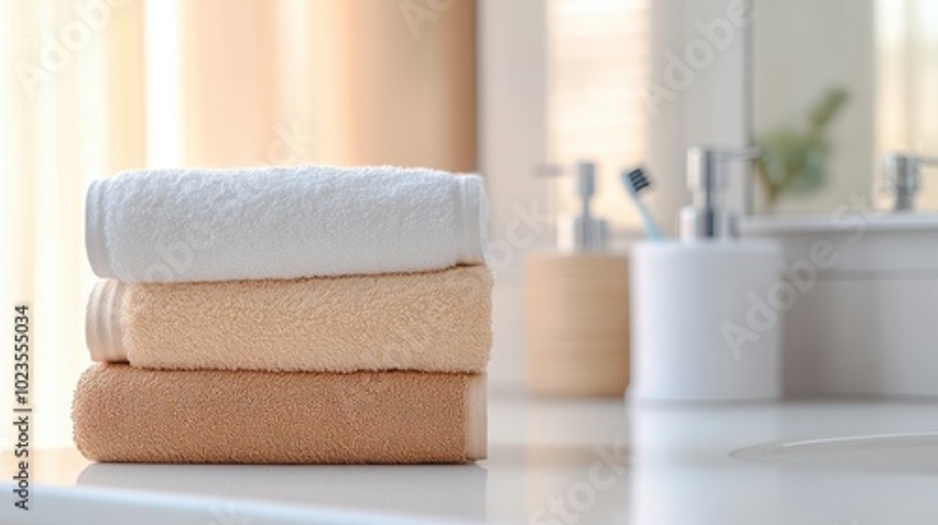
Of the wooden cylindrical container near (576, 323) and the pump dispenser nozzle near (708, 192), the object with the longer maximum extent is the wooden cylindrical container.
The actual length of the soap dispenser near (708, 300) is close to 0.2 meters.
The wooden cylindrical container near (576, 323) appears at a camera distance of 1.8 meters.
